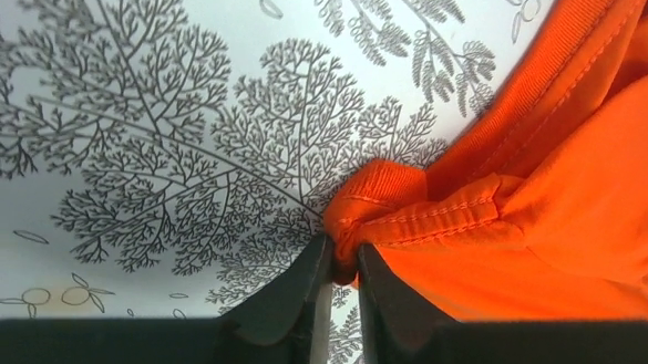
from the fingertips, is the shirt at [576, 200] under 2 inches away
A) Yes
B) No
B
